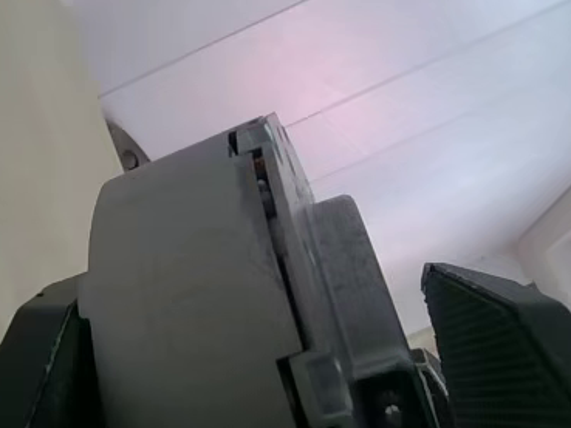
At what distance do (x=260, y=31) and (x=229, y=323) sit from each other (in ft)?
2.821

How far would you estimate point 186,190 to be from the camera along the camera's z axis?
0.091m

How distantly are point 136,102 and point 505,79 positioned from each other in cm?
63.4

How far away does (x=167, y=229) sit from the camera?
0.282 ft

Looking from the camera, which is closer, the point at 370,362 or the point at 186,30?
the point at 370,362

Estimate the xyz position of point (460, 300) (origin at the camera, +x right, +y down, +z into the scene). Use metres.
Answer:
(0.025, 0.013, 0.091)

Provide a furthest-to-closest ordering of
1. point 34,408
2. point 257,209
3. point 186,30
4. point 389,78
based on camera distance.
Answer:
1. point 389,78
2. point 186,30
3. point 257,209
4. point 34,408

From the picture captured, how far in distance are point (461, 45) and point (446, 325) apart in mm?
990

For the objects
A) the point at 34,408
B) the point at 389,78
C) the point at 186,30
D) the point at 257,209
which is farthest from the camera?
the point at 389,78

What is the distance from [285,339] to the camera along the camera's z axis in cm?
7.4

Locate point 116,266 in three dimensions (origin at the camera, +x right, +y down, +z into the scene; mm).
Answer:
(-24, 8, 84)

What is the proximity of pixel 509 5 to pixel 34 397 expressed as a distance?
40.13 inches

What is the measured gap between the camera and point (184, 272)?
79mm

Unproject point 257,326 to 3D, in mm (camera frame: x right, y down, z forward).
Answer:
(-3, 13, 70)

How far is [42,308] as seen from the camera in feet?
0.274

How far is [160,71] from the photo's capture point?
88.4 centimetres

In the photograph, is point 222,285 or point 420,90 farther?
point 420,90

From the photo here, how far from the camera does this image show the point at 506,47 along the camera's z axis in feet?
3.354

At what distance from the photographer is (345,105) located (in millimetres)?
1043

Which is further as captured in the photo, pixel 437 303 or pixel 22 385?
pixel 437 303

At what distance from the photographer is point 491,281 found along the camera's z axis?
88 millimetres
